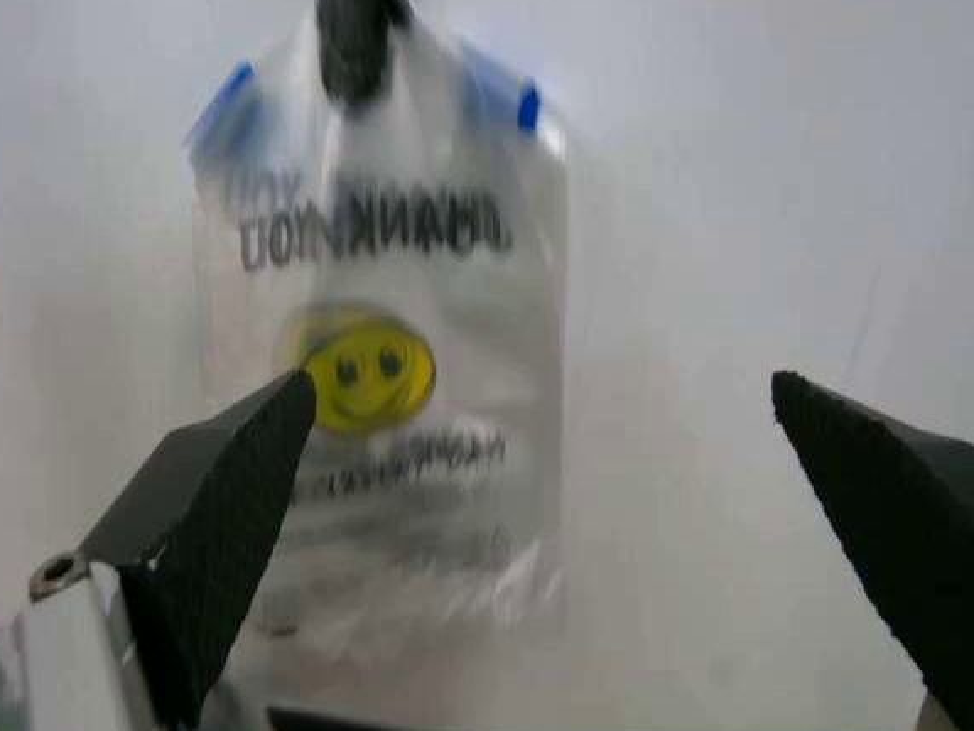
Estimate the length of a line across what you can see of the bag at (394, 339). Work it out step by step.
True span ≈ 29.5 cm
Endpoints: (203, 339), (559, 339)
Apparent span = 559 - 203 = 356 px
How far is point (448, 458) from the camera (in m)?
0.461
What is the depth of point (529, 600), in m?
0.505
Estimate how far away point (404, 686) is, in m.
0.486
